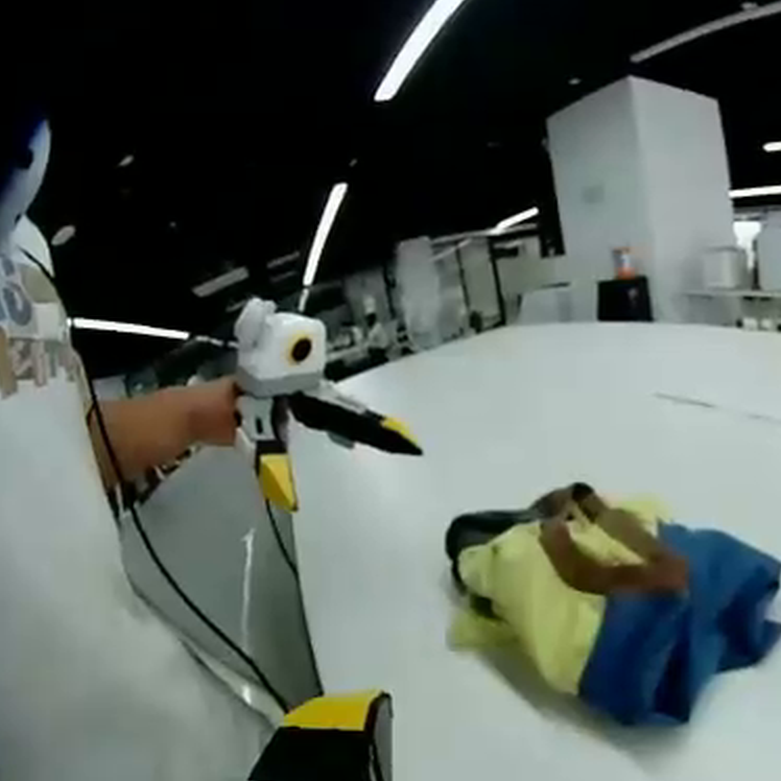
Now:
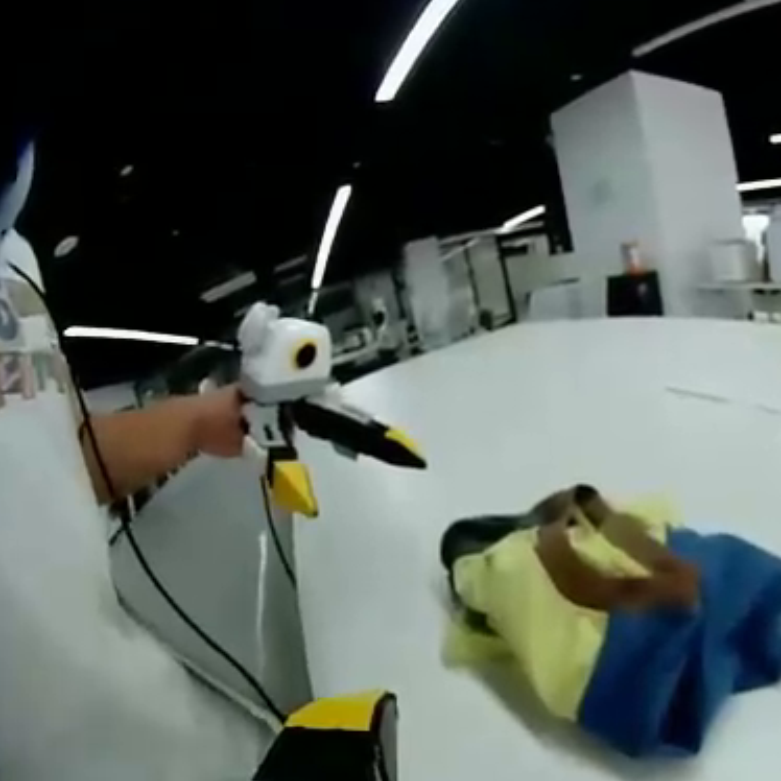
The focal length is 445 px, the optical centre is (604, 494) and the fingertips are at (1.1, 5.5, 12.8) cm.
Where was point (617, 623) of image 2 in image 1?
[613, 607]
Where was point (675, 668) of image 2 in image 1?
[665, 649]
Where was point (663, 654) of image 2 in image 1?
[654, 636]
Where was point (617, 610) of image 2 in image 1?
[614, 595]
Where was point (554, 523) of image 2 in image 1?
[554, 517]
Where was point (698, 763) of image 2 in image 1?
[687, 732]
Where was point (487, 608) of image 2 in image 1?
[493, 594]
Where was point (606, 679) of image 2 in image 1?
[604, 657]
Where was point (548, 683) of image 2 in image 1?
[550, 662]
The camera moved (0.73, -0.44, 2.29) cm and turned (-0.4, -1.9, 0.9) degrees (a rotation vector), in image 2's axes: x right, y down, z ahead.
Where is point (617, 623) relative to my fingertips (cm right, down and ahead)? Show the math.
In image 1: (613, 607)
Lens distortion: too large to triangulate
Depth by eye ≈ 20.4 cm
Right of the camera ≈ 0.6 cm
Down from the camera ≈ 6.1 cm
From the fingertips = (right, down, depth) - fingertips = (0.6, 6.1, 20.4) - (1.1, 5.5, 12.8) = (-0.5, 0.6, 7.6) cm
Between the fingers? no
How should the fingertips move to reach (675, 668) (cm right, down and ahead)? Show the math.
In image 1: (665, 649)
Lens distortion: too large to triangulate
Depth by eye ≈ 18.4 cm
Right of the camera ≈ 3.2 cm
Down from the camera ≈ 7.7 cm
From the fingertips = (right, down, depth) - fingertips = (3.2, 7.7, 18.4) - (1.1, 5.5, 12.8) = (2.1, 2.2, 5.6) cm
Between the fingers? no
